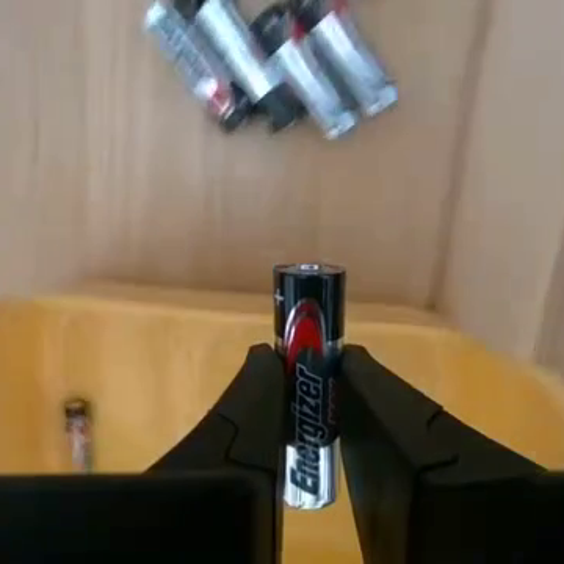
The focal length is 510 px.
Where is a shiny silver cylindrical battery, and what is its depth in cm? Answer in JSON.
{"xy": [342, 47], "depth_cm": 17.3}
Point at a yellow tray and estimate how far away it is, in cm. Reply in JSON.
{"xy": [137, 347], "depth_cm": 22.1}
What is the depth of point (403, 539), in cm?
6.5
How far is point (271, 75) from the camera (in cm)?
17.5
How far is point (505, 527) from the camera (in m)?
0.043
